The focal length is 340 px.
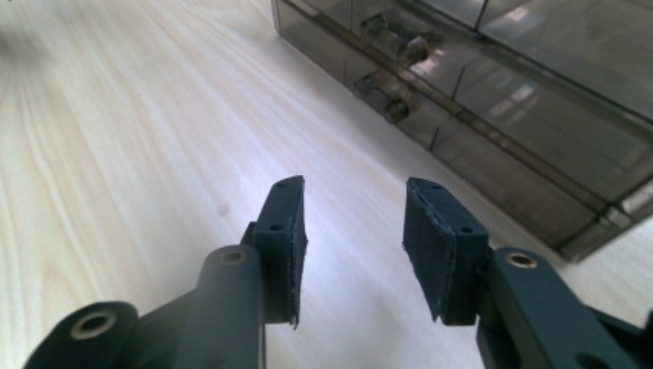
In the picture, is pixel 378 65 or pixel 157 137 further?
pixel 157 137

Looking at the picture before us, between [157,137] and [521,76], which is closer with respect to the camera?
[521,76]

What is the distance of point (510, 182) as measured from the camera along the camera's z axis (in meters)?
0.146

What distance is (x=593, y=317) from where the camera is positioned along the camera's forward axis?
0.171 ft

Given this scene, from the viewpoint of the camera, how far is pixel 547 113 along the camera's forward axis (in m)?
0.119

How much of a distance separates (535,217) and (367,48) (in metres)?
0.114

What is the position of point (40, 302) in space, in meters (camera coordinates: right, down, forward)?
(-0.124, 0.051, 0.144)

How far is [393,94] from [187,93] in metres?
0.133

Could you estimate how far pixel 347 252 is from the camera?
5.95 inches

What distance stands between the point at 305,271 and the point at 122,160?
124 mm

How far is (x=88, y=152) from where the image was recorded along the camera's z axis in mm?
191

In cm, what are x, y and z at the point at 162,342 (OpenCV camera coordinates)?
(-3.0, 2.9, 6.0)

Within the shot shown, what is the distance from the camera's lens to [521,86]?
0.123m

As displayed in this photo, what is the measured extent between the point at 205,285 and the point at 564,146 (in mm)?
127

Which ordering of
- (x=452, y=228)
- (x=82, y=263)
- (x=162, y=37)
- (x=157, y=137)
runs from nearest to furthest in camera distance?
(x=452, y=228) < (x=82, y=263) < (x=157, y=137) < (x=162, y=37)

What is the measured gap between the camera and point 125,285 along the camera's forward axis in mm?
147

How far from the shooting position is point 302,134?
0.192 m

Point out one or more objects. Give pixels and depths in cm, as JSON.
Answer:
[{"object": "box", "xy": [499, 116], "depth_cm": 13.5}]
